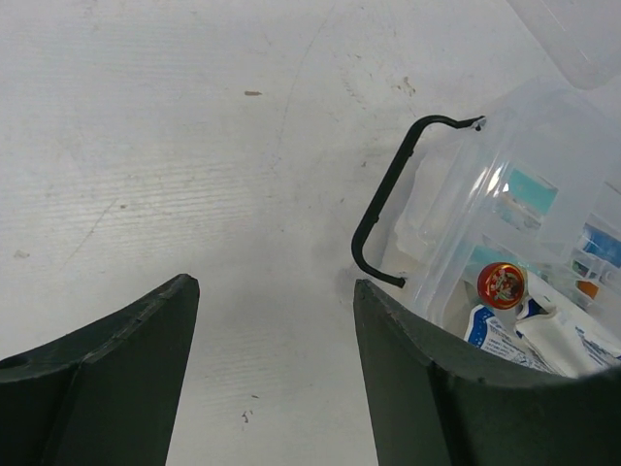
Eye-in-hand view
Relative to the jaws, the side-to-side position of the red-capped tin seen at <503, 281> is 12 cm to the right.
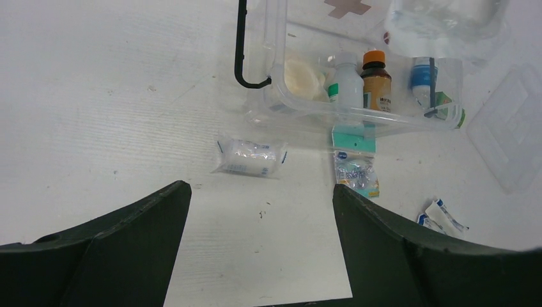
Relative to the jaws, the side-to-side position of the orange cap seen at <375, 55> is 15 cm to the right.
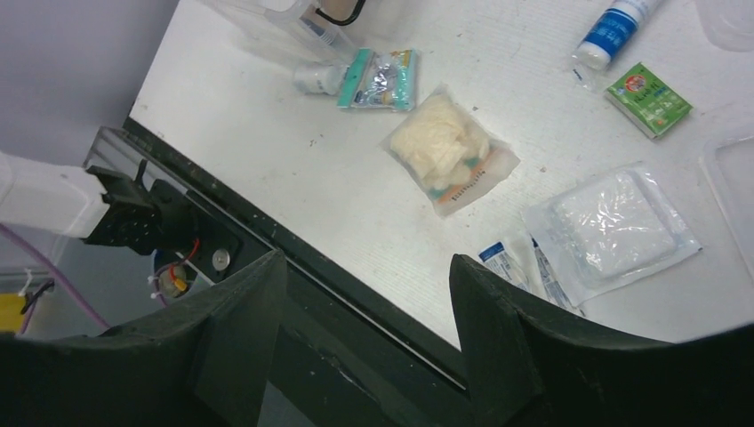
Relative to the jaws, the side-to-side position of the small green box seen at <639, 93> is 23 cm to the right.
